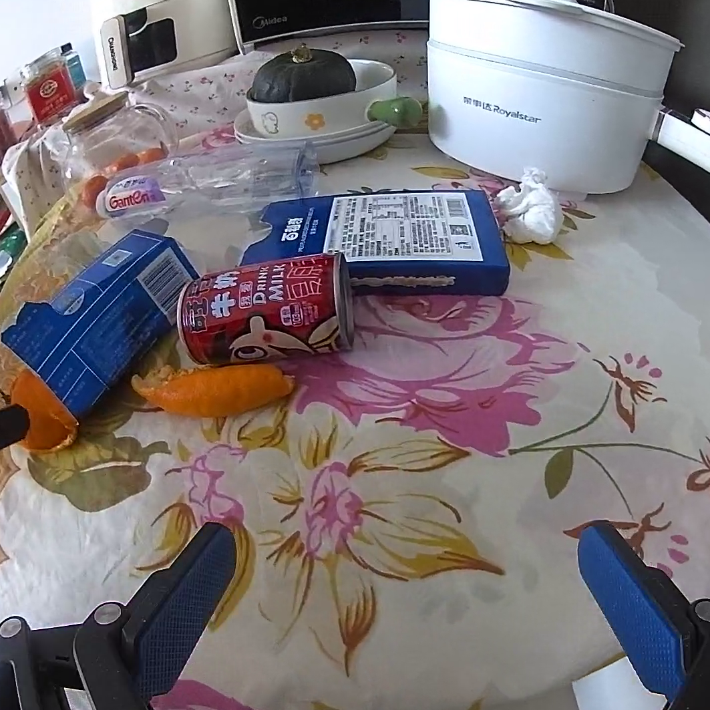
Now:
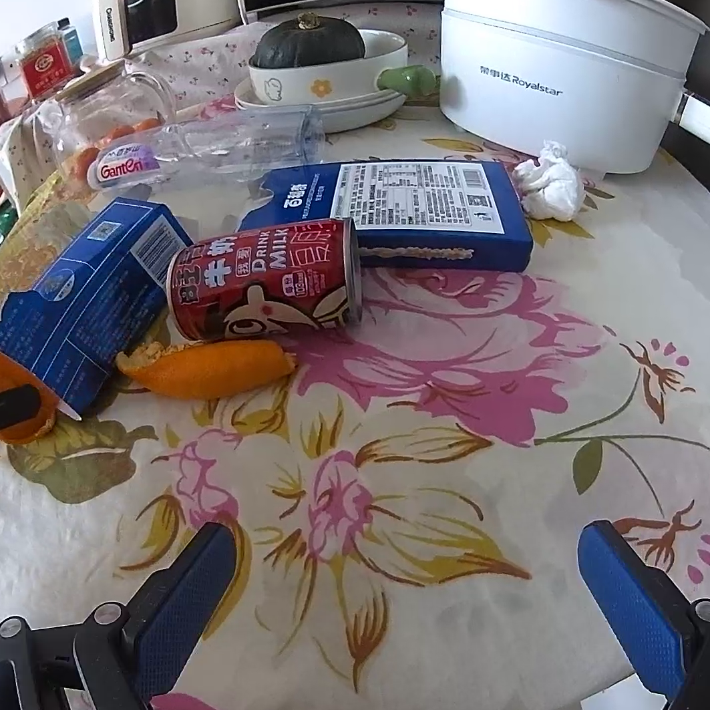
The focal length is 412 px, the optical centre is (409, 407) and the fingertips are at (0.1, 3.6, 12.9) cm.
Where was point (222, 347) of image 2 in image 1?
[227, 371]
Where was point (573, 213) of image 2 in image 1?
[552, 236]
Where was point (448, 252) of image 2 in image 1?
[432, 280]
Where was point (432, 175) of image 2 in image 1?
[418, 207]
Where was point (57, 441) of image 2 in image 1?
[76, 455]
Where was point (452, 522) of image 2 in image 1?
[433, 524]
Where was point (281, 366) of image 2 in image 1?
[281, 387]
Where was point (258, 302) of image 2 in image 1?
[259, 331]
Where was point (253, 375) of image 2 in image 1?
[256, 396]
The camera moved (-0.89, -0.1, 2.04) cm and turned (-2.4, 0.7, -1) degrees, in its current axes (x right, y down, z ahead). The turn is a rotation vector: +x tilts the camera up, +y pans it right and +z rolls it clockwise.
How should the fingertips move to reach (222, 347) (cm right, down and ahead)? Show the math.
Same point in image 1: (227, 371)
Lens distortion: too large to triangulate
Depth ≈ 16.5 cm
Right of the camera ≈ -8.1 cm
Down from the camera ≈ -2.6 cm
From the fingertips = (right, down, depth) - fingertips = (-8.1, -2.6, 16.5) - (0.1, 3.6, 12.9) = (-8.2, -6.2, 3.6) cm
Between the fingers? no
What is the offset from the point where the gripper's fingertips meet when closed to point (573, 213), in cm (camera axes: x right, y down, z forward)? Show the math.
Same point in image 1: (552, 236)
Lens distortion: too large to triangulate
Depth ≈ 23.3 cm
Right of the camera ≈ 10.8 cm
Down from the camera ≈ -12.8 cm
From the fingertips = (right, down, depth) - fingertips = (10.8, -12.8, 23.3) - (0.1, 3.6, 12.9) = (10.7, -16.4, 10.4) cm
Between the fingers? no
